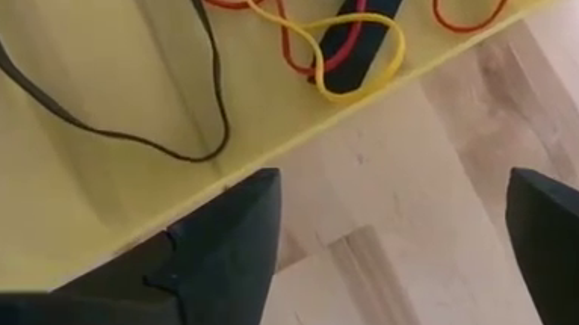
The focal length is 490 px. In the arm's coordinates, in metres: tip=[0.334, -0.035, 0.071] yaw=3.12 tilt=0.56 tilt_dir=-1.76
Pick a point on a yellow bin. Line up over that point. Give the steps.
Yellow bin: pixel (43, 195)
Going straight down, the gripper lands at: (361, 199)
Offset right in the picture ≈ -0.113 m
Offset up in the picture ≈ 0.000 m
Picture right, in the arm's axes = (cos(yaw), sin(yaw)) = (cos(3.12), sin(3.12)) = (-1.000, 0.022)
Picture up, in the arm's axes = (-sin(yaw), cos(yaw)) = (-0.022, -1.000)
Move = offset right · picture right + offset up · picture up = -0.113 · (-1.000, 0.022) + 0.000 · (-0.022, -1.000) = (0.113, -0.002) m
Target = tip + move = (0.334, -0.035) + (0.113, -0.002) = (0.447, -0.037) m
Distance to move = √(0.113² + (-0.002)²) = 0.113 m
Lined up before moving (within 0.02 m)? 0.113 ≥ 0.02, so no
